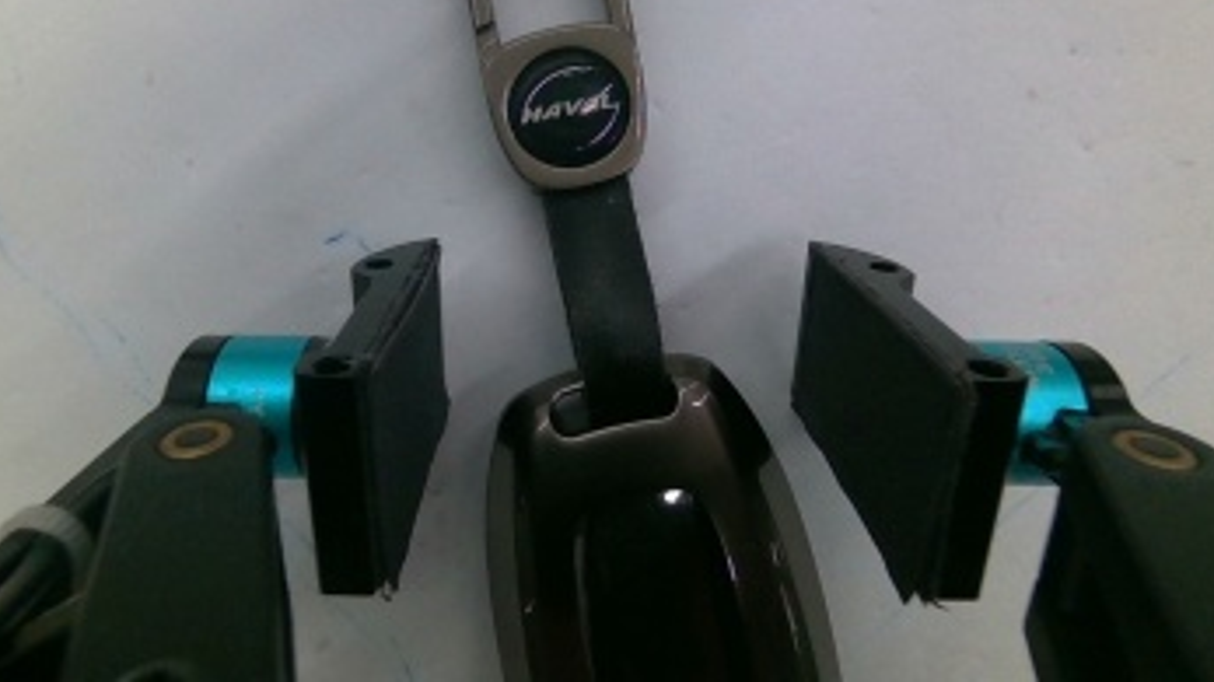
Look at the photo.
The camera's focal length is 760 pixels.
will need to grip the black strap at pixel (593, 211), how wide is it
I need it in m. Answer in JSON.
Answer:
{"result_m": 0.01}
